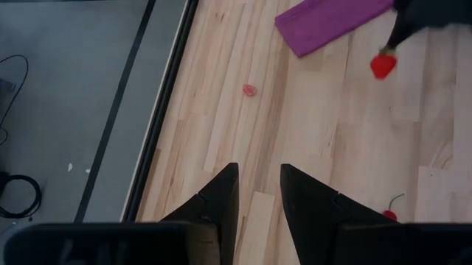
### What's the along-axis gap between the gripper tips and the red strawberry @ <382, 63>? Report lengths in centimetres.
30.8 centimetres

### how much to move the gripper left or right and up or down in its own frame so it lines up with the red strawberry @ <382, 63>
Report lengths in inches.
right 8.9 inches / up 1.3 inches

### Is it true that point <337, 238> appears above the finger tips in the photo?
no

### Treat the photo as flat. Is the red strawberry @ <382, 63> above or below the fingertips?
above

